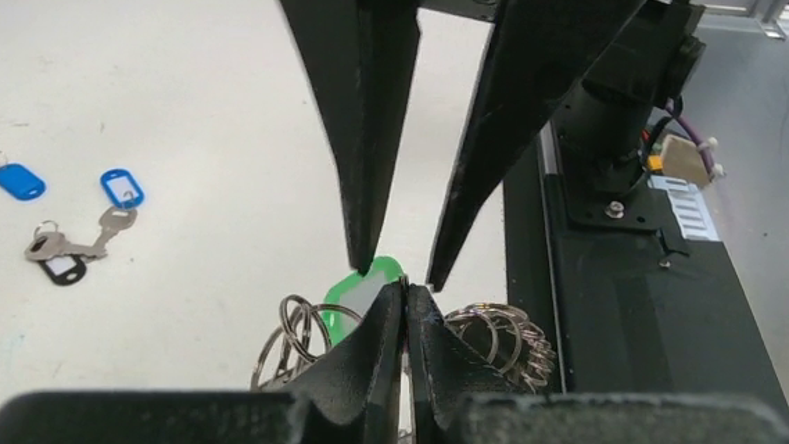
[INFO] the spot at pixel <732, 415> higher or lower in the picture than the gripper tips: lower
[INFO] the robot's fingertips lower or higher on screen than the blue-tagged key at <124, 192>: lower
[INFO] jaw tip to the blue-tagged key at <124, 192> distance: 0.34 m
